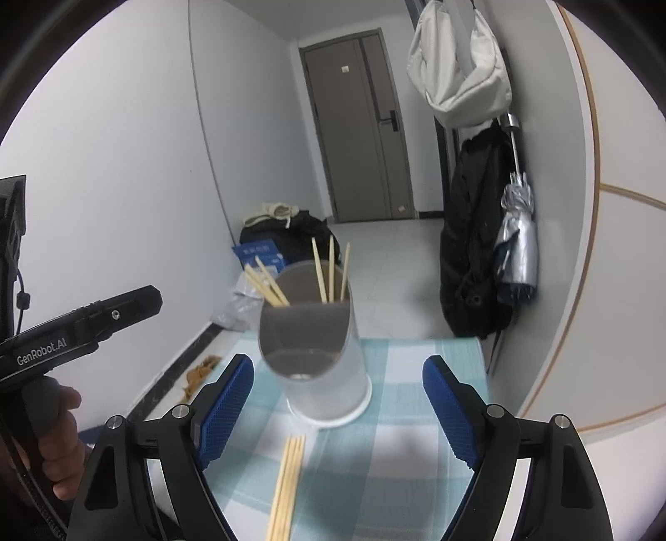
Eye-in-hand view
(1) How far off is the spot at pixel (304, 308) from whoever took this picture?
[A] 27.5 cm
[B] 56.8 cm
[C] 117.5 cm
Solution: A
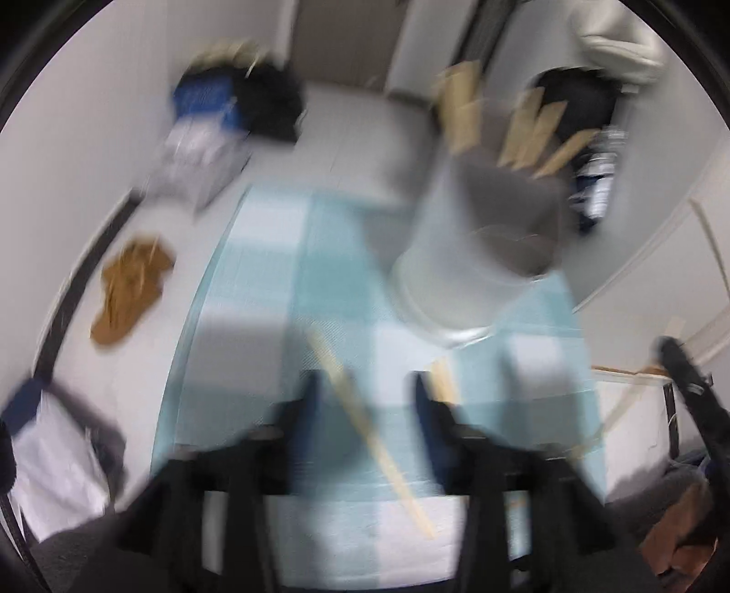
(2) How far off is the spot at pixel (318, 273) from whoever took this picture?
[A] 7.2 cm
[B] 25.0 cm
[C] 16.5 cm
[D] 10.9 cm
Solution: B
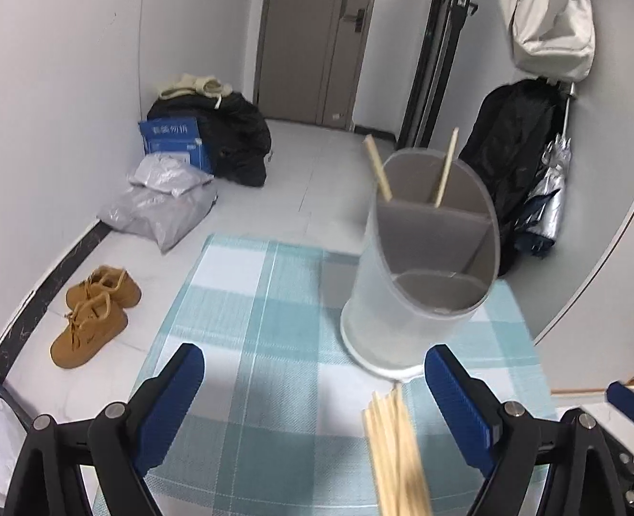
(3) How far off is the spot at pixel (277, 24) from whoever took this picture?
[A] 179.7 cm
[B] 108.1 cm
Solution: A
